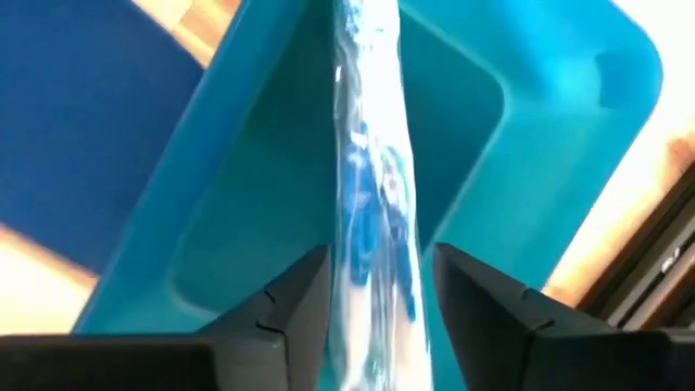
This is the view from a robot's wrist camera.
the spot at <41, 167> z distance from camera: 14.0 centimeters
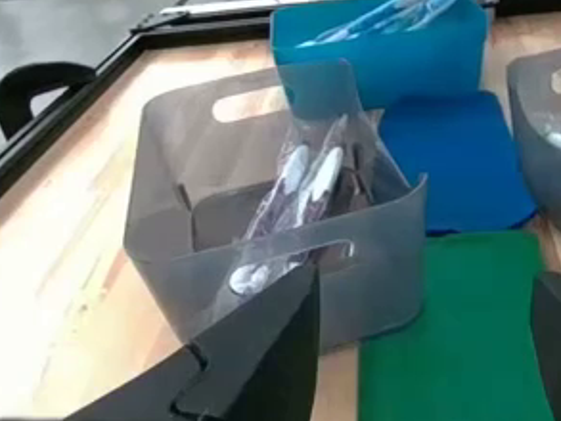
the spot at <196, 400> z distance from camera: 6.5 centimeters
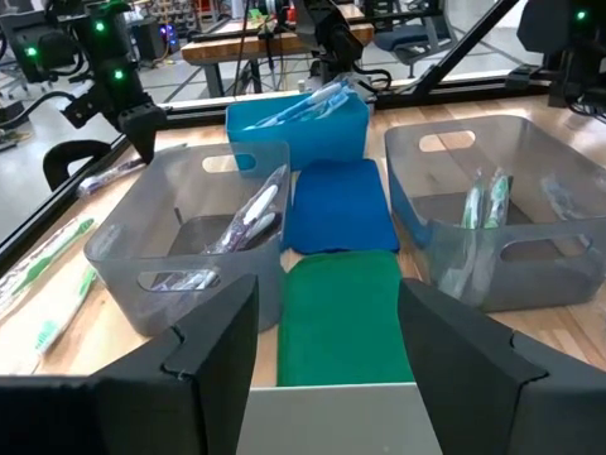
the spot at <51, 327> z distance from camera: 33.7 centimeters
